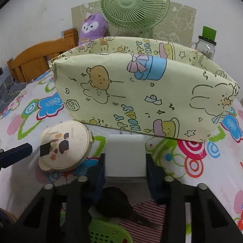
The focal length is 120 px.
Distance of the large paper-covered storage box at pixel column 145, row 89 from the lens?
about 9.2cm

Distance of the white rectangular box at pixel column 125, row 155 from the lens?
about 10.3cm

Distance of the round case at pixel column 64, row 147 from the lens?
about 12.7cm

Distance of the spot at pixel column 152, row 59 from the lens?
about 7.3cm

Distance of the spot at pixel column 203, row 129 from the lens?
about 10.8cm

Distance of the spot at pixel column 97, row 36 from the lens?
about 38.3cm

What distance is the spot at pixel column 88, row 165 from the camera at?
about 12.1cm

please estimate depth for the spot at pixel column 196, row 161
about 11.7cm

